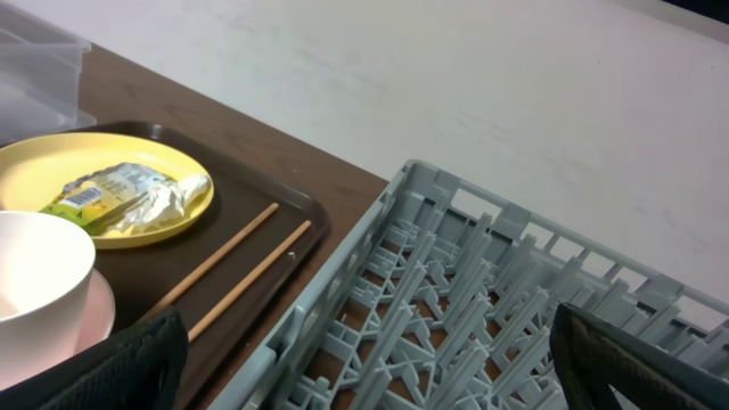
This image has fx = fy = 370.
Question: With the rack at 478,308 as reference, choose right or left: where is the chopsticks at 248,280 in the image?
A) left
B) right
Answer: A

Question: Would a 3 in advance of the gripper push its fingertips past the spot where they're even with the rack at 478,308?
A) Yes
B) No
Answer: B

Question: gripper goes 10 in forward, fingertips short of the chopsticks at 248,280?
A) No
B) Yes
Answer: A

